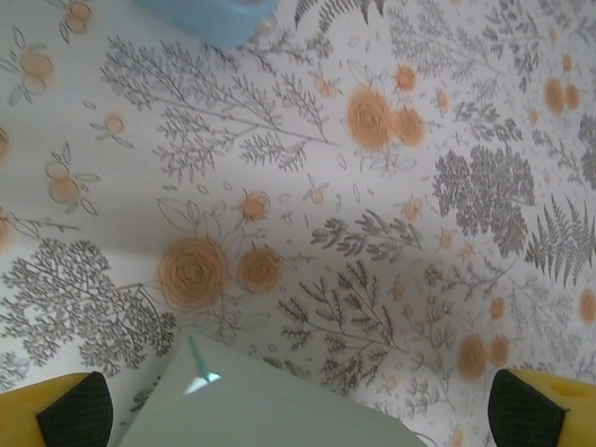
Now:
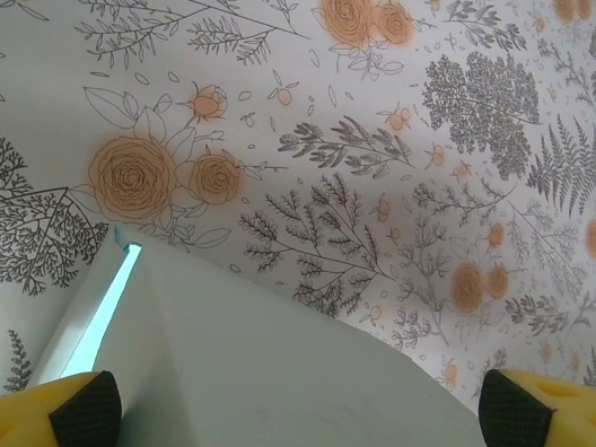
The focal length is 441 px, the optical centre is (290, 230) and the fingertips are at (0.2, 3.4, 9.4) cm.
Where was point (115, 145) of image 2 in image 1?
[180, 246]
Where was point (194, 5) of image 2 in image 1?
[246, 124]
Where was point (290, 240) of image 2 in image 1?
[319, 321]
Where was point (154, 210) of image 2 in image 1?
[208, 300]
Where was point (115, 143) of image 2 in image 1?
[180, 245]
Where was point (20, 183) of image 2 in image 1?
[105, 282]
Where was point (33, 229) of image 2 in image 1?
[113, 321]
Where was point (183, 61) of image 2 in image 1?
[236, 172]
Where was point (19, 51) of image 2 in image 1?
[110, 173]
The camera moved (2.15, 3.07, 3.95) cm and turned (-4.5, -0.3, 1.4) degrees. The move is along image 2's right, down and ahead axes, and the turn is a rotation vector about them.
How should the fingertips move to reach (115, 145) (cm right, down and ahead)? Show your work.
Match in image 1: (180, 246)
Lens distortion: small
Without the rotation = (180, 246) rotated by (4.5, 0.3, -1.4) degrees = (182, 214)
Shift in y = 214 − 145 = 69 px
Pixels from centre = 214 − 230 = -16 px
Depth = (focal length × move down − pixels from centre × move ahead) / shift = (441 × 3.07 − (-16) × 3.95) / 69 = (1353.87 − (-63.2)) / 69 = 1417.07 / 69 = 20.5 cm
Right of the camera = (x − centre x) × depth / focal length = (115 − 290) × 20.5 / 441 = -8.1 cm
Down from the camera = (y − centre y) × depth / focal length = (145 − 230) × 20.5 / 441 = -4.0 cm
Offset = (right, down, depth) − fingertips = (-8.1, -4.0, 20.5) − (0.2, 3.4, 9.4) = (-8.3, -7.4, 11.1) cm
Between the fingers? no
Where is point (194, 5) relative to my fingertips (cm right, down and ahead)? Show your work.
Match in image 1: (246, 124)
Lens distortion: small
Without the rotation = (246, 124) rotated by (4.5, 0.3, -1.4) degrees = (244, 88)
Shift in y = 88 − 5 = 83 px
Pixels from centre = 88 − 230 = -142 px
Depth = (focal length × move down − pixels from centre × move ahead) / shift = (441 × 3.07 − (-142) × 3.95) / 83 = (1353.87 − (-560.9)) / 83 = 1914.77 / 83 = 23.1 cm
Right of the camera ≈ -5.0 cm
Down from the camera ≈ -12.0 cm
Offset = (right, down, depth) − fingertips = (-5.0, -12.0, 23.1) − (0.2, 3.4, 9.4) = (-5.2, -15.4, 13.7) cm
Between the fingers? no
